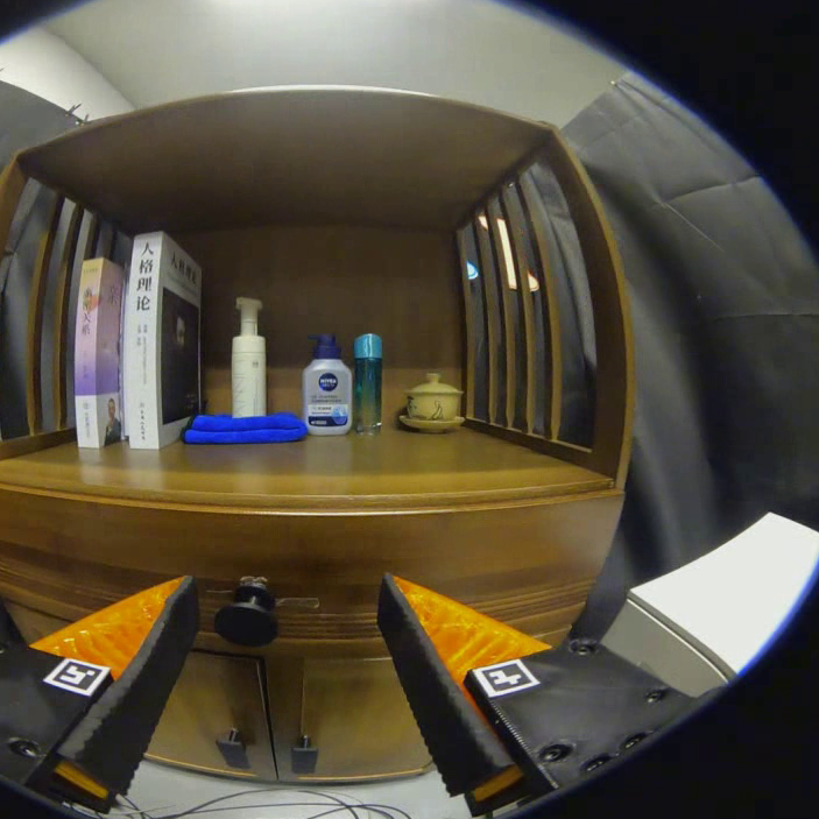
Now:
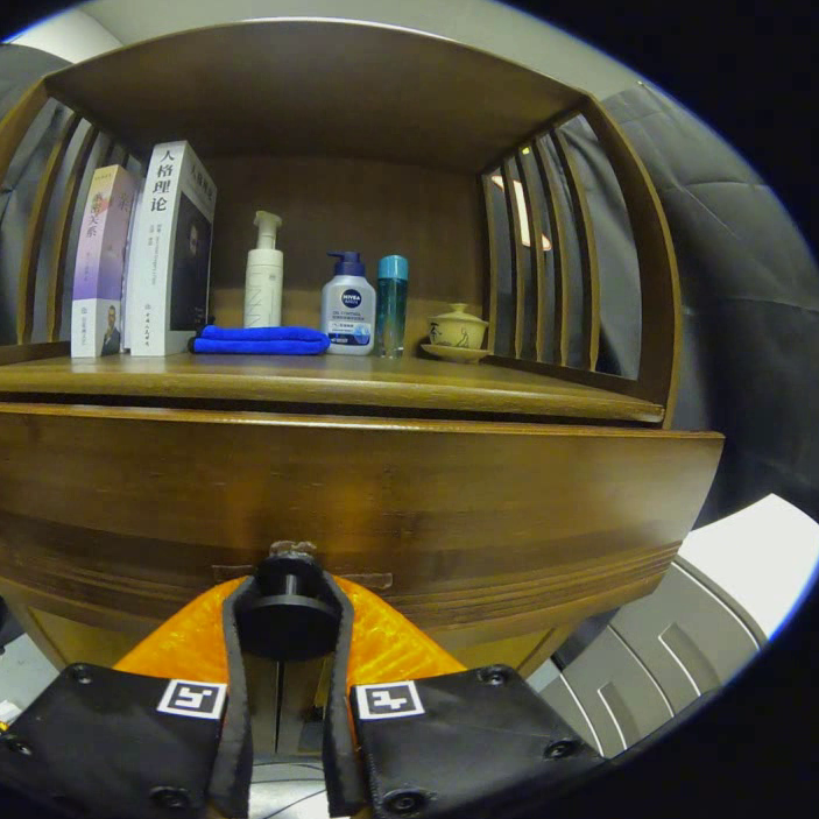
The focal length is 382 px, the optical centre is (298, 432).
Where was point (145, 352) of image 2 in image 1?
[142, 445]
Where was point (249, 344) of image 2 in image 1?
[235, 434]
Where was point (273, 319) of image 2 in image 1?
[257, 406]
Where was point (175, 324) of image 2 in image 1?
[167, 418]
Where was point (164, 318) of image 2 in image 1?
[157, 415]
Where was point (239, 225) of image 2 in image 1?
[226, 301]
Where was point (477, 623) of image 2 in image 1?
hidden
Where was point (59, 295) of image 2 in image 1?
[63, 385]
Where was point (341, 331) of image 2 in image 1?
[320, 414]
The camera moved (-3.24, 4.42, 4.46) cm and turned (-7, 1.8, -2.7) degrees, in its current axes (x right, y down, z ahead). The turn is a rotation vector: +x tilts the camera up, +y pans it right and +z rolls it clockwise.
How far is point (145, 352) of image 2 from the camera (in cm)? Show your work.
In image 1: (142, 445)
Lens distortion: too large to triangulate
Depth by eye ≈ 32.3 cm
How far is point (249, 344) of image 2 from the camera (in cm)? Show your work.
In image 1: (235, 434)
Lens distortion: too large to triangulate
Depth by eye ≈ 35.8 cm
